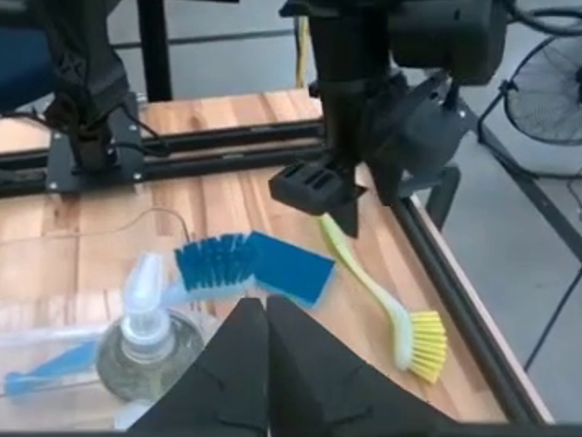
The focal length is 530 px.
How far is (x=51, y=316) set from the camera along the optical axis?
0.525 metres

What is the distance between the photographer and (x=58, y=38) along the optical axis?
54.3cm

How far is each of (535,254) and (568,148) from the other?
0.633 meters

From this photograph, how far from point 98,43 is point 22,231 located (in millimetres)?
243

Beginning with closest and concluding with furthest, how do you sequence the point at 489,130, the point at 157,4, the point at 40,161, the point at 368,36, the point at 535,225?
the point at 368,36
the point at 40,161
the point at 157,4
the point at 535,225
the point at 489,130

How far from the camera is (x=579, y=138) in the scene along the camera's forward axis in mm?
2071

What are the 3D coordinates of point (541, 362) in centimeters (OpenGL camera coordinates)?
(67.6, -39.5, -154.4)

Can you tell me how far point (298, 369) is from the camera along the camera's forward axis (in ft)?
0.247

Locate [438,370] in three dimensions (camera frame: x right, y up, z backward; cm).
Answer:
(13.4, -14.1, -51.1)

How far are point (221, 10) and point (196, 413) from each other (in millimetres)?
3258

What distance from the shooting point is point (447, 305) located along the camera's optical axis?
585 mm

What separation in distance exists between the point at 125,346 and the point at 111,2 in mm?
1012

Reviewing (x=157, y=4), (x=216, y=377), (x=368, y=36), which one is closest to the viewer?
(x=216, y=377)

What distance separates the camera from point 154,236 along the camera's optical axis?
2.036 ft

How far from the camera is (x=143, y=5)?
1.426m

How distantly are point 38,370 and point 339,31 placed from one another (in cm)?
33.0

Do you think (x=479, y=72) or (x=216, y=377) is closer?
(x=216, y=377)

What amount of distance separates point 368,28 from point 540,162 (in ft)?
6.550

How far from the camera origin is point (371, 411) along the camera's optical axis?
6.3 centimetres

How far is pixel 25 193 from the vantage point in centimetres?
64.8

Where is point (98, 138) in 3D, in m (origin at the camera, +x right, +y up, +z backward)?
(-0.239, 0.100, -0.631)

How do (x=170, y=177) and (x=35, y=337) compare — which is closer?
(x=35, y=337)
